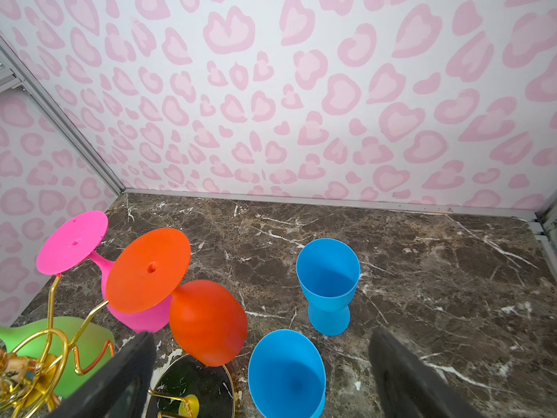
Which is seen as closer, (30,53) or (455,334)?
(455,334)

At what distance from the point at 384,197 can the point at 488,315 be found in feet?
0.91

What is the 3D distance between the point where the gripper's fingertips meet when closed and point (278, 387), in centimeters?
27.5

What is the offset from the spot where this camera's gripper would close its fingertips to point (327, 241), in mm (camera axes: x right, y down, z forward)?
(78, -6, 252)

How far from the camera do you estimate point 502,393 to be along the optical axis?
0.34 metres

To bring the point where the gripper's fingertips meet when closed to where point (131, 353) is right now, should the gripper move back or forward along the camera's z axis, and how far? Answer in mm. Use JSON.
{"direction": "back", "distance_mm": 19}

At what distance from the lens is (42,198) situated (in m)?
0.64

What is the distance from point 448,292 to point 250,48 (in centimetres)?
54.0

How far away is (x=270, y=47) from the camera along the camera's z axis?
16.50 inches

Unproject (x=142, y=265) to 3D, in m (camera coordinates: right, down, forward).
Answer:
(-0.121, 0.047, 0.197)

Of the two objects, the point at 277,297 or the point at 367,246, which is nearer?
the point at 277,297

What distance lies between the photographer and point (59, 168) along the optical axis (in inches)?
26.38

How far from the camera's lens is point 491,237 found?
483 millimetres

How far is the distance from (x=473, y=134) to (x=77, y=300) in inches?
36.43

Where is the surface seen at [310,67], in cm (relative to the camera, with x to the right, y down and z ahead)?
(5.6, -23.8, 42.7)

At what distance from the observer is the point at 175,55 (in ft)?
1.52

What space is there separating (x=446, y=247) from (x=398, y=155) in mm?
194

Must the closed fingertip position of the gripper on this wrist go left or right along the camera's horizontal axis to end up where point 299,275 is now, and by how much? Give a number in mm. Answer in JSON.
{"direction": "right", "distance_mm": 37}

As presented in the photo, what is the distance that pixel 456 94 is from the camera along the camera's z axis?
407 mm

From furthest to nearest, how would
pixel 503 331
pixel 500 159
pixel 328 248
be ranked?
pixel 500 159 > pixel 503 331 > pixel 328 248

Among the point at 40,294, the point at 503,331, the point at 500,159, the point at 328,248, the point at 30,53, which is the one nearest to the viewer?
the point at 328,248

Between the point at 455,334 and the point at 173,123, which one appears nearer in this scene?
the point at 455,334

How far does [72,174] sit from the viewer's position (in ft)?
2.31

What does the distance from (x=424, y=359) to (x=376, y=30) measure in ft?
1.57

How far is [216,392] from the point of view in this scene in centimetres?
37.2

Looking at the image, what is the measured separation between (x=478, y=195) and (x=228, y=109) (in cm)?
56.5

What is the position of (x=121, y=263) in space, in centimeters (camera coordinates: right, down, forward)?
(-14.3, 4.6, 20.1)
